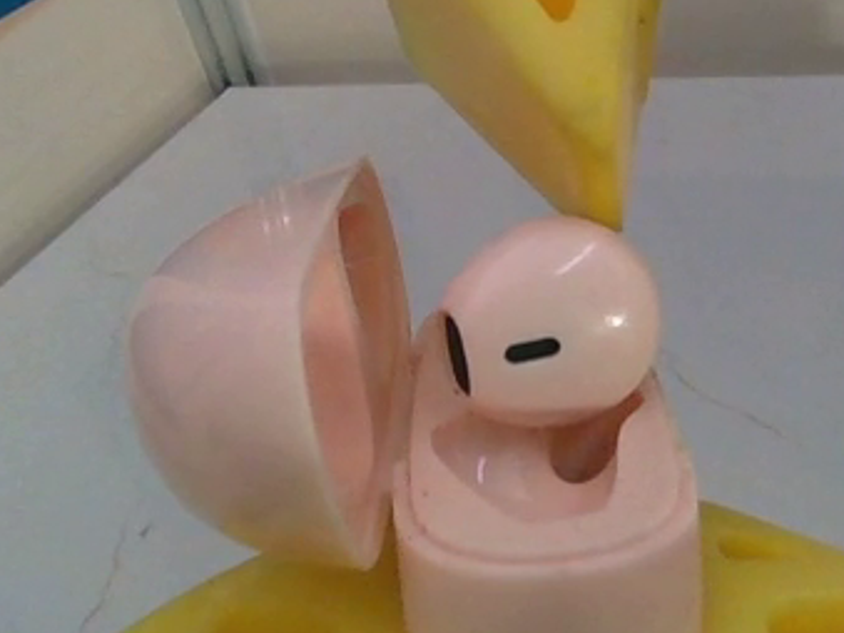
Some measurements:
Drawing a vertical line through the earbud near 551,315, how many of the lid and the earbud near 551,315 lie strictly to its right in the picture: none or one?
none
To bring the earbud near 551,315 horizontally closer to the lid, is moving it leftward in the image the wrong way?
no
